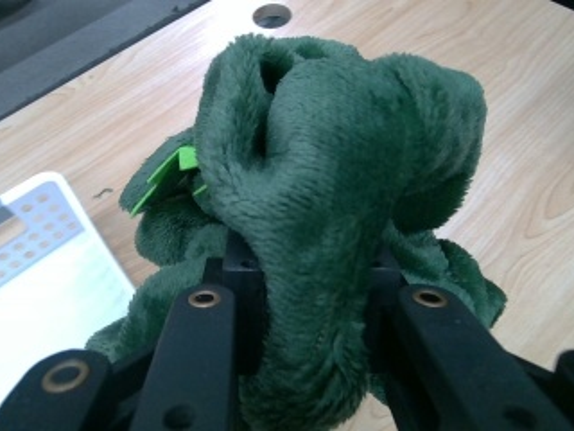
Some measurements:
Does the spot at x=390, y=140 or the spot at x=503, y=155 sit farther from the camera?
the spot at x=503, y=155

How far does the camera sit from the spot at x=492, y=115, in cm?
40.2 centimeters

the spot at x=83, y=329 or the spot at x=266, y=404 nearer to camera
the spot at x=266, y=404

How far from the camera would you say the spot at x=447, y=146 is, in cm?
8.5 centimeters

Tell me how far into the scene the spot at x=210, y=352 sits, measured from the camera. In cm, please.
5.8 centimeters

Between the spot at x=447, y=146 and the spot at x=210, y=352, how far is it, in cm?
6.3 centimeters

